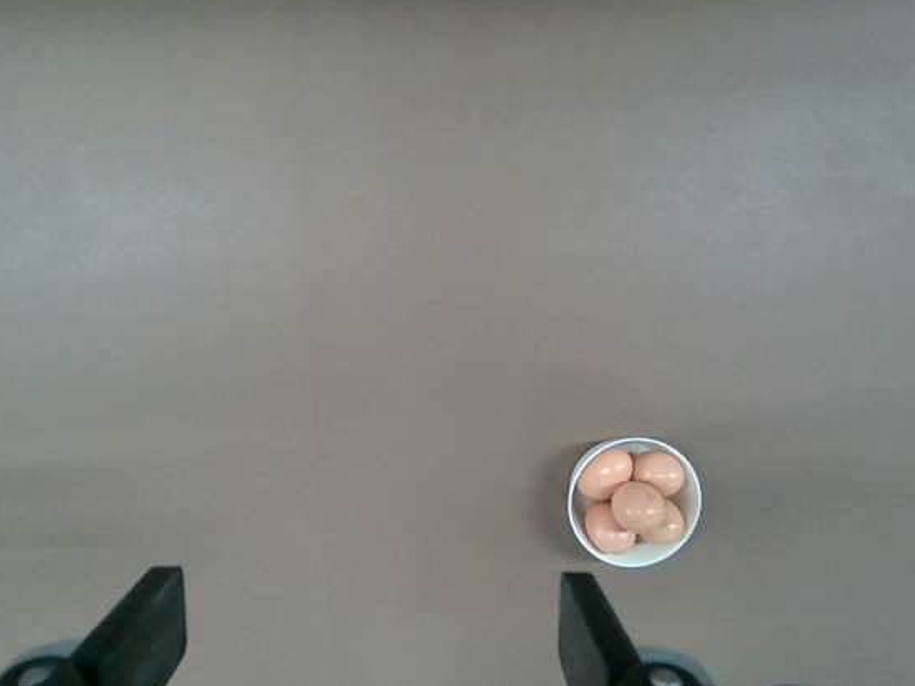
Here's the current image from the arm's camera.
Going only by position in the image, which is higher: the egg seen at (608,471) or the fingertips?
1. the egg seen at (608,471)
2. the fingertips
1
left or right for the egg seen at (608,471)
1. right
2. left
1
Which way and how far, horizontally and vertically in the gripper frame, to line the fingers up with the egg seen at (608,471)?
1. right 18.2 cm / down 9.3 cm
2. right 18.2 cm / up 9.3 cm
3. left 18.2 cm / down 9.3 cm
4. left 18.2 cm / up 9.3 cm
1
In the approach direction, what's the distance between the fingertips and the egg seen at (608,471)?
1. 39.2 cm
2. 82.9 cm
1
